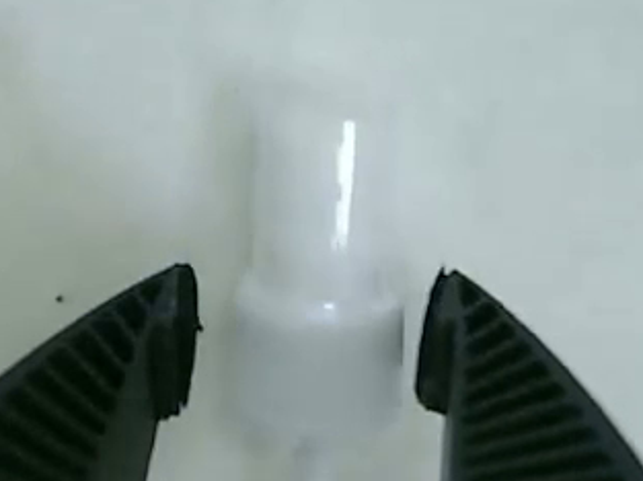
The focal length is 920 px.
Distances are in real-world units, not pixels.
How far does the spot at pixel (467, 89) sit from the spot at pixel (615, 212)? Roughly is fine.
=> Approximately 0.03 m.
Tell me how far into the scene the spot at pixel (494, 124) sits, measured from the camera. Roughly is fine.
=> Estimated at 0.14 m.
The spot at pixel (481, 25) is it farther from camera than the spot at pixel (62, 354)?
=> Yes
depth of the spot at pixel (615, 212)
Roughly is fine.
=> It's about 0.15 m away.
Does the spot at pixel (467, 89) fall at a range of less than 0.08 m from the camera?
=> No
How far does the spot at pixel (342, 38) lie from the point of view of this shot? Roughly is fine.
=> It's 0.14 m away.
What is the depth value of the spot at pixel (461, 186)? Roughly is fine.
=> It's 0.15 m away.
